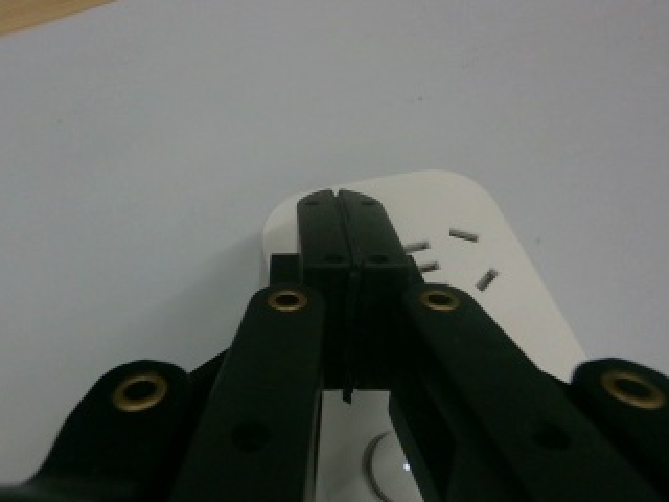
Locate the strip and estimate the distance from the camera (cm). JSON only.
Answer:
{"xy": [488, 272], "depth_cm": 12.0}

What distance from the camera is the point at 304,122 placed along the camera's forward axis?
0.186m

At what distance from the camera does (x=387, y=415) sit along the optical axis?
0.285 feet

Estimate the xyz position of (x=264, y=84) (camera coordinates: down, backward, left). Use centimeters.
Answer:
(-7.2, -19.5, 3.1)

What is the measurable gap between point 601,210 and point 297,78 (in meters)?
0.134

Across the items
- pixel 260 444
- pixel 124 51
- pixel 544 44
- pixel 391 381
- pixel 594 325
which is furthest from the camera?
pixel 544 44

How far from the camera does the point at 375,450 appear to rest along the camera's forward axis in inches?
3.55

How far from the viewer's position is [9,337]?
0.412 feet

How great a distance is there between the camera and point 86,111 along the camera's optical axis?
0.574 feet

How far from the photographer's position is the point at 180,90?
18.7cm

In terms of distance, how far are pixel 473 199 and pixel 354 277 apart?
6.4cm

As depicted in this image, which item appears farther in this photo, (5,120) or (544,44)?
(544,44)

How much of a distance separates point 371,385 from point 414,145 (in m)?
0.123

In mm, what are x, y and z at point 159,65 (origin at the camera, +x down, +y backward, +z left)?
(-82, -195, 77)

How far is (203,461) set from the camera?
47mm

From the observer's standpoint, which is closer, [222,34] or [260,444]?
[260,444]

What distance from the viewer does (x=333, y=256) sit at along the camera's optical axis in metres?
0.087

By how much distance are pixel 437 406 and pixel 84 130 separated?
16.8cm
